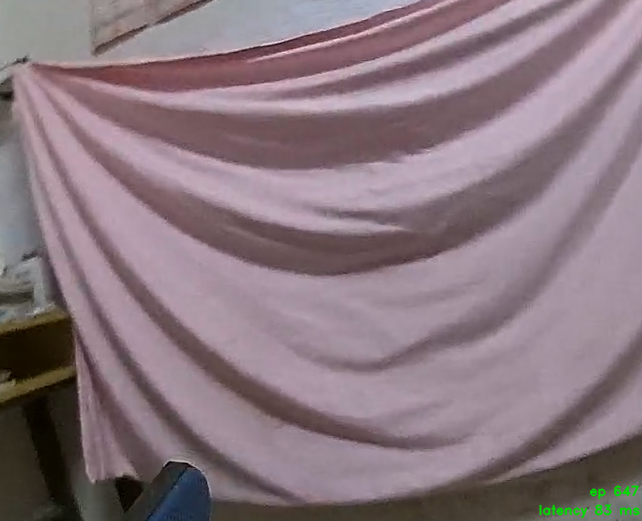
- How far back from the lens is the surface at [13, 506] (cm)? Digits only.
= 126.2
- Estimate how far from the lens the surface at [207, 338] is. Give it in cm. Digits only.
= 111.7
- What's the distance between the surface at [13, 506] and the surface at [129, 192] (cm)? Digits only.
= 90.0
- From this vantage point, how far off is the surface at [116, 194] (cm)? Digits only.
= 121.6
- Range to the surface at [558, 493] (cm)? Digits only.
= 101.8
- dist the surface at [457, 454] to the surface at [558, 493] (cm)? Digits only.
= 26.9
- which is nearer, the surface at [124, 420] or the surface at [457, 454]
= surface at [457, 454]
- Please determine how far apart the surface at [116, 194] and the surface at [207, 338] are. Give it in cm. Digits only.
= 39.8
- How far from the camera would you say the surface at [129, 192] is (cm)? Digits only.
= 121.5
